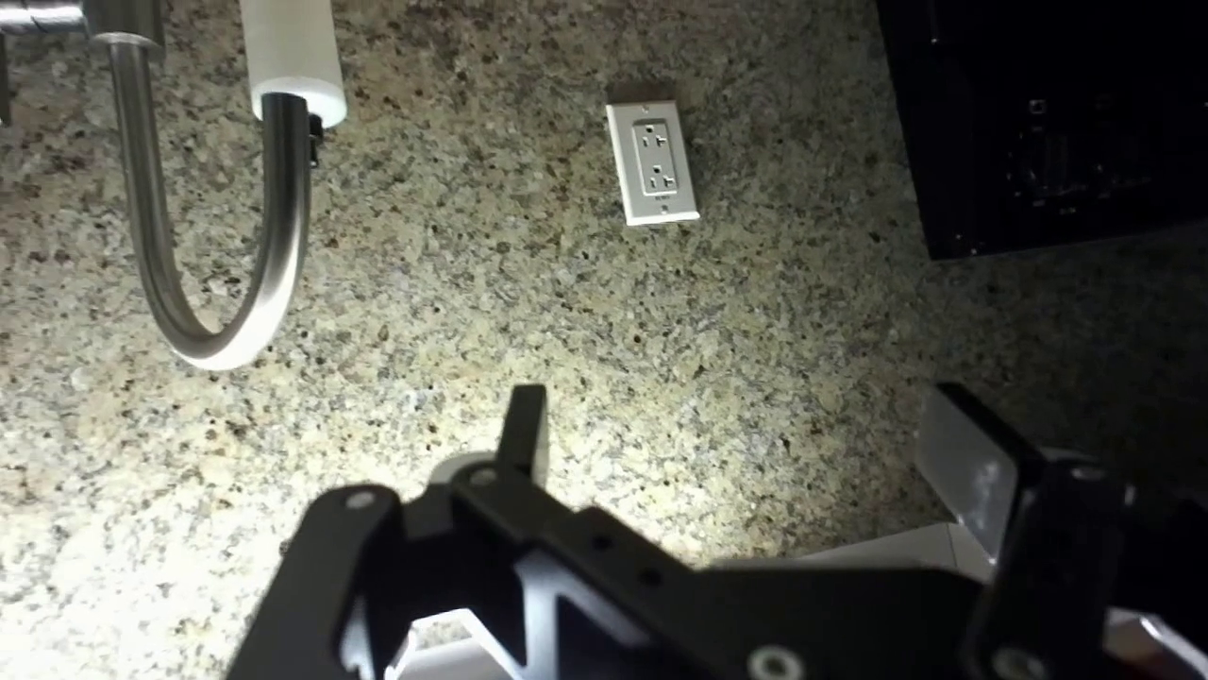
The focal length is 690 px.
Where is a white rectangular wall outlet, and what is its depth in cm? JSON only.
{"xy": [644, 124], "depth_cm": 64.2}
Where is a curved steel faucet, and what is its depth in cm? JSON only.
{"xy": [124, 31], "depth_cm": 48.7}
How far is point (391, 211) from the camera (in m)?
0.583
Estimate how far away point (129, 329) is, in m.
0.528
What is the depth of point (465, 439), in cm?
57.3
